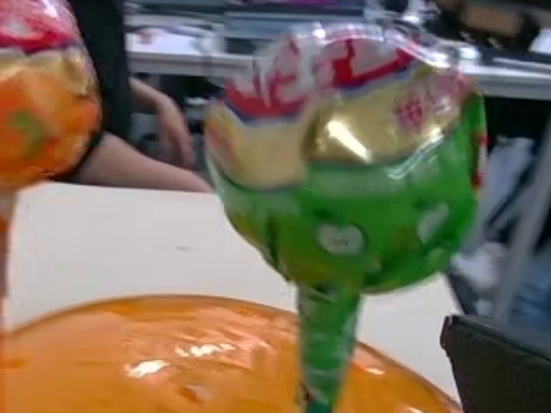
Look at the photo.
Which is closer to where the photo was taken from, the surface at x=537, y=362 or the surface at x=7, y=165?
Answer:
the surface at x=537, y=362
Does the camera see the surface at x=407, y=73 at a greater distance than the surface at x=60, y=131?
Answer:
no
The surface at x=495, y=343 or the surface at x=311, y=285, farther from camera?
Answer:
the surface at x=311, y=285
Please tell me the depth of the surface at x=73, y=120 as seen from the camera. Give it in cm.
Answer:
13.7cm
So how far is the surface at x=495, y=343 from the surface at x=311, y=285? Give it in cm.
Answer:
3.1cm
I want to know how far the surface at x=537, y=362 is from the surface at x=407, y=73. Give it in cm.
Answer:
4.6cm
